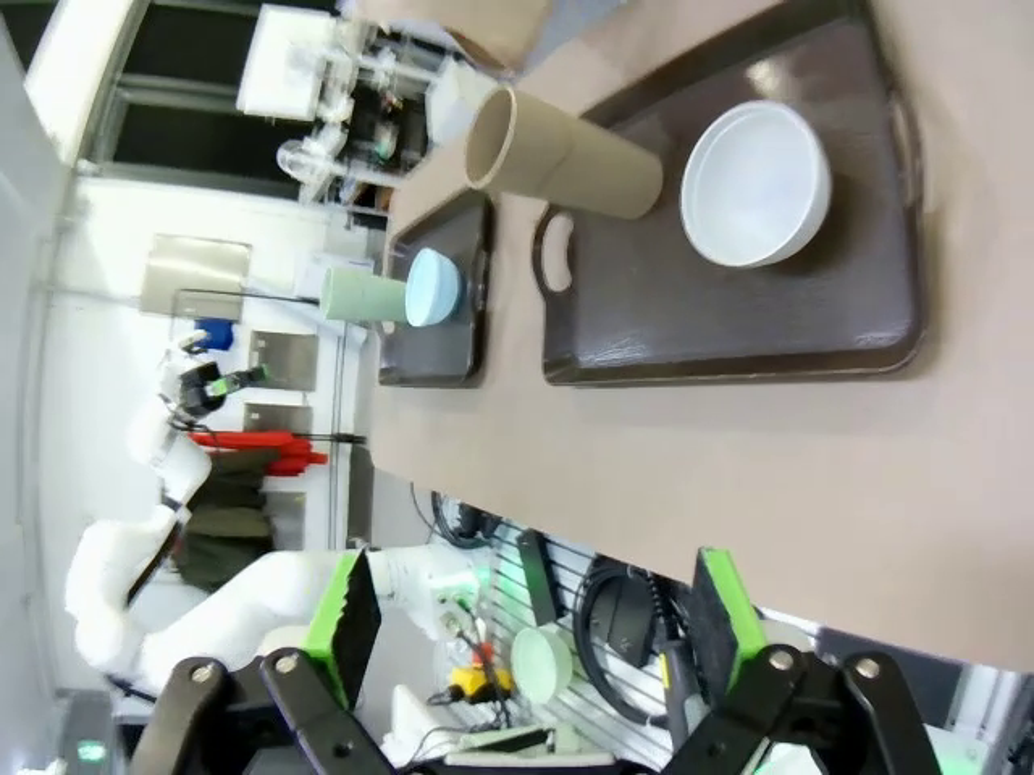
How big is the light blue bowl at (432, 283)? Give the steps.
Actual size ~ 10.6 cm
Edges: (432, 249), (432, 323)
Size in the image = 323 - 249 = 74 px
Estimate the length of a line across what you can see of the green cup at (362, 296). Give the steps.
Actual size ~ 7.8 cm
Edges: (362, 272), (362, 320)
Size in the image = 320 - 272 = 48 px
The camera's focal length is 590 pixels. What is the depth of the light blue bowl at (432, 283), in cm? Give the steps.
Distance from the camera = focal length * actual size / size in the image = 590 * 10.6 / 74 = 84.5 cm
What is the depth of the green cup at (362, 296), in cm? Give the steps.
Distance from the camera = focal length * actual size / size in the image = 590 * 7.8 / 48 = 95.9 cm
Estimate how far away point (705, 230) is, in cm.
39.1
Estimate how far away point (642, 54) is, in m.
0.519
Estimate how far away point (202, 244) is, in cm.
383.3
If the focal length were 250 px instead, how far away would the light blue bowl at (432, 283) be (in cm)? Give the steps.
Distance from the camera = focal length * actual size / size in the image = 250 * 10.6 / 74 = 35.8 cm
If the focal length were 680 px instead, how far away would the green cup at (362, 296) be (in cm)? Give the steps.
Distance from the camera = focal length * actual size / size in the image = 680 * 7.8 / 48 = 110.5 cm
